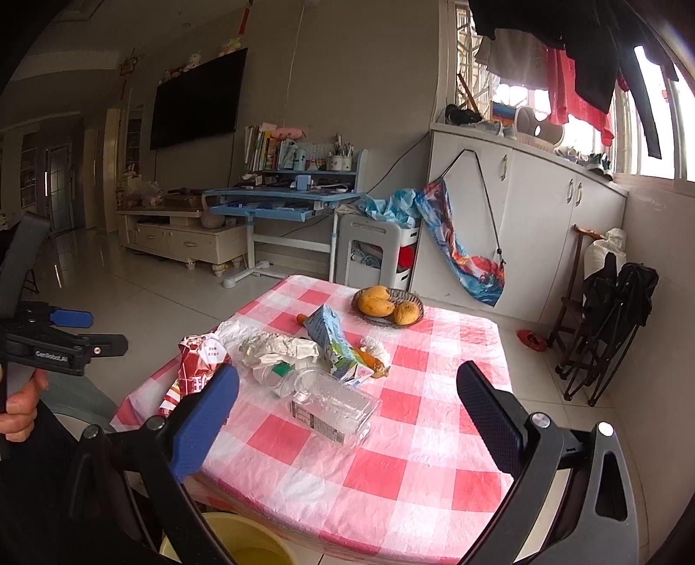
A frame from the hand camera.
How far away from the viewer does point (260, 433) sit?
A: 0.5 meters
B: 0.8 meters
C: 0.3 meters
C

Looking at this photo, is point (266, 309) farther from the camera than point (328, 84)?
A: Yes
B: No
B

How far apart are point (326, 112) and point (256, 164) in real space, point to point?
A: 1.1 meters
B: 0.5 meters
B

whats closer to the camera point (326, 112) or point (341, 315)
A: point (326, 112)
B: point (341, 315)
B

Along the viewing direction, how far away is point (256, 164)?
A: 1.5 meters
B: 1.0 meters
A

